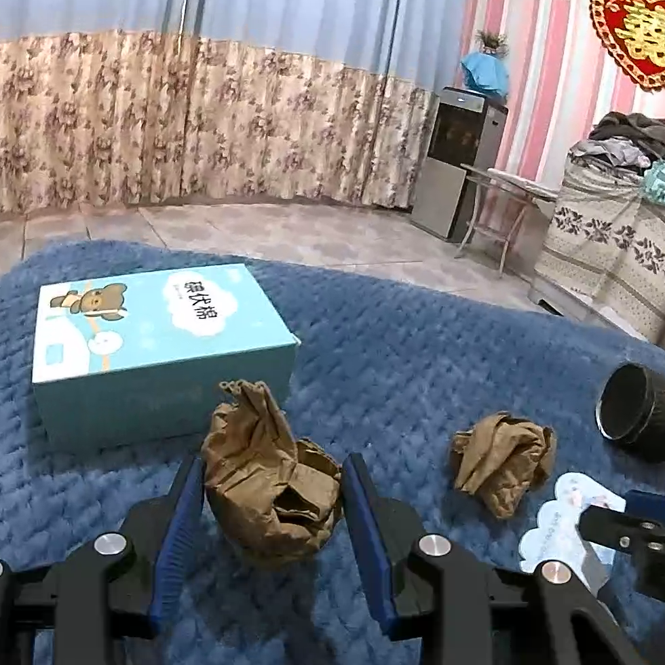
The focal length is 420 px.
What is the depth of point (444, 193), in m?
2.453
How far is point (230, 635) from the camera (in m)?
0.118
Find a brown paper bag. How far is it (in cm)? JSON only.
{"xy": [272, 487], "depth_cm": 10.5}
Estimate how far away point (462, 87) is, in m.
2.194
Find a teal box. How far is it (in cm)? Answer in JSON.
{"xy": [133, 355], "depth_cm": 15.6}
